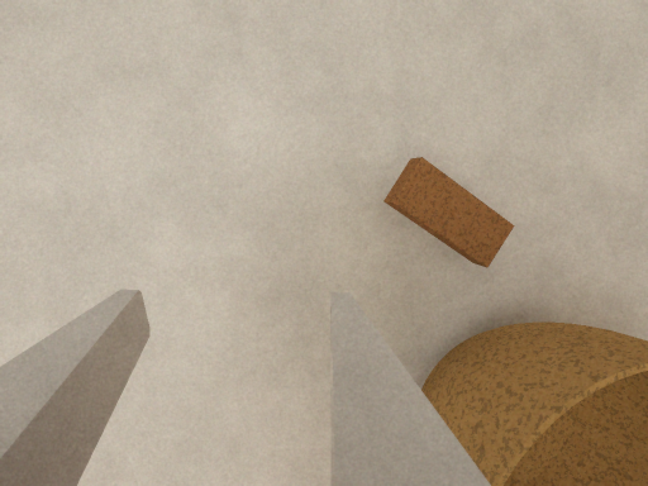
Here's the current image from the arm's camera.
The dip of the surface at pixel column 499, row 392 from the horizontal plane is 87 deg.
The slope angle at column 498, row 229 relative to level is 0 deg.
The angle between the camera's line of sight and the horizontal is 76 deg.
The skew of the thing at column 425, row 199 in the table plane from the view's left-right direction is 33 deg.
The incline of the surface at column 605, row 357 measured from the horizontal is 90 deg.
